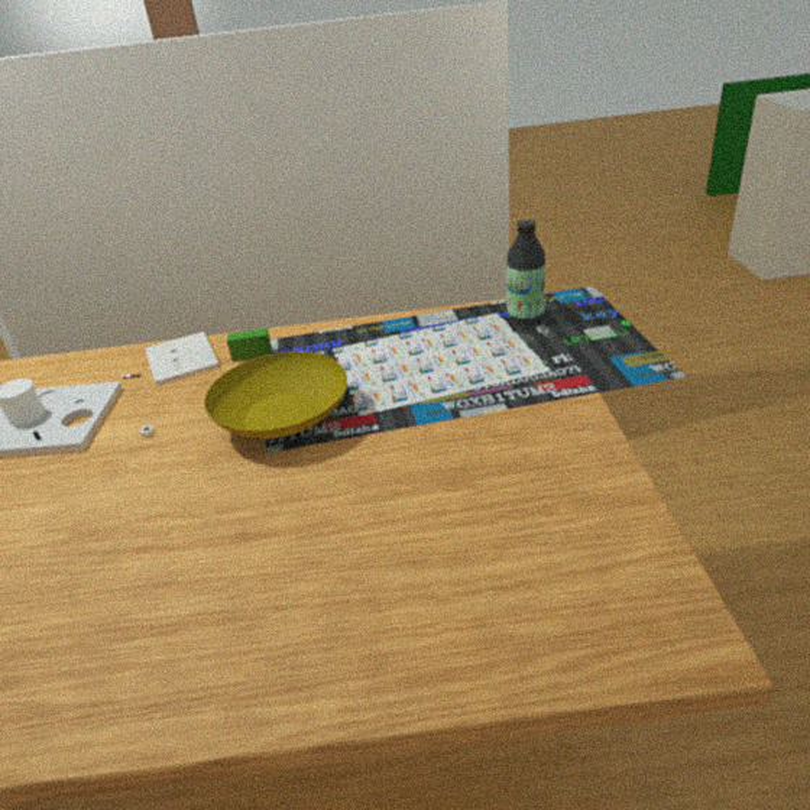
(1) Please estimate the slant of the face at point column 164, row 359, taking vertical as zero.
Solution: 89°
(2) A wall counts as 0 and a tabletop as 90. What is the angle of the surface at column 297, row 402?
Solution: 90°
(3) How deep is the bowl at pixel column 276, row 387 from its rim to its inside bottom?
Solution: 4.4 cm
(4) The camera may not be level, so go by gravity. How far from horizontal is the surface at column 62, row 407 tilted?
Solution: 1°
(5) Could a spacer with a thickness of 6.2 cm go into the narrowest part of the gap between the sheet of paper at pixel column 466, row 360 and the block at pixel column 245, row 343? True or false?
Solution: true
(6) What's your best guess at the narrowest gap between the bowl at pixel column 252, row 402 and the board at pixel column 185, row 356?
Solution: 11.3 cm
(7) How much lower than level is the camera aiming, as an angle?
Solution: 34°
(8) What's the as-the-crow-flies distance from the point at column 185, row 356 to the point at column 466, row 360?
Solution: 47.6 cm
